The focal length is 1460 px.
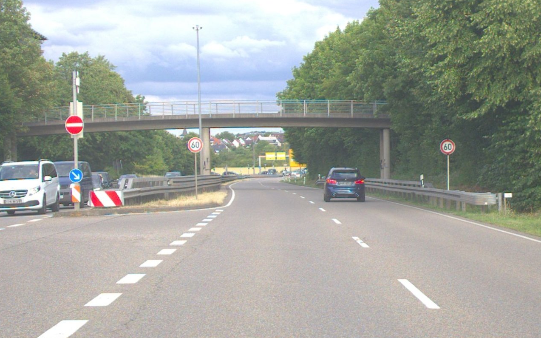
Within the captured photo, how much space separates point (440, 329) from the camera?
1365 centimetres

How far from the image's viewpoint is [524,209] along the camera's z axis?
44211mm

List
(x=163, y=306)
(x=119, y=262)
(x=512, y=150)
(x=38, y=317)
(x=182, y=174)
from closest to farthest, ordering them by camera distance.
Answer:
(x=38, y=317) < (x=163, y=306) < (x=119, y=262) < (x=512, y=150) < (x=182, y=174)

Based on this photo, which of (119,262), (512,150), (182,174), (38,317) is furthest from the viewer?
(182,174)

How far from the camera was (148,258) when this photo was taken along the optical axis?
2421 cm

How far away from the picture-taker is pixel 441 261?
23304mm

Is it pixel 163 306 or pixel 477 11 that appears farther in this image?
pixel 477 11

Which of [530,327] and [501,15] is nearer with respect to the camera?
[530,327]

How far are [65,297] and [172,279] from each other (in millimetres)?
2852

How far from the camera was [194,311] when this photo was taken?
50.0ft

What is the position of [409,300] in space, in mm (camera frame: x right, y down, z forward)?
(1579, 1493, 16581)

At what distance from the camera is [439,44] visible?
50624mm

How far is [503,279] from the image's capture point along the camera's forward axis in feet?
64.4

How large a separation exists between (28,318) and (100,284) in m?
4.06

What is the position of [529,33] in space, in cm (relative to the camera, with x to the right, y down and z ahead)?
(863, -449, 4847)

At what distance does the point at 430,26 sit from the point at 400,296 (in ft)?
112

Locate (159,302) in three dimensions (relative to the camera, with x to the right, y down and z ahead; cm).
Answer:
(-123, 148, 1623)

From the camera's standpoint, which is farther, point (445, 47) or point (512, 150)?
point (512, 150)

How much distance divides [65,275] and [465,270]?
5842 mm

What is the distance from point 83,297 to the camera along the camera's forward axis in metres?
16.8

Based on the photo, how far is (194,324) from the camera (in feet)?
45.7

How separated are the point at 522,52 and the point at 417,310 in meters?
34.7

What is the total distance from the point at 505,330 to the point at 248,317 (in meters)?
2.61
